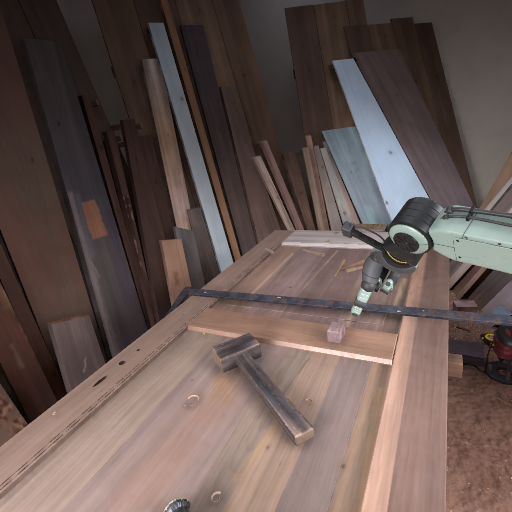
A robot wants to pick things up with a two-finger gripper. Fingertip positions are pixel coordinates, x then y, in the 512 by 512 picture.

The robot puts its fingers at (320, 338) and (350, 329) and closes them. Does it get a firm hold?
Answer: Yes

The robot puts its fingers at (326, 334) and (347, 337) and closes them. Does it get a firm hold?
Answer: Yes

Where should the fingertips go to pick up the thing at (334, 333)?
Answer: [[324, 333], [350, 338]]

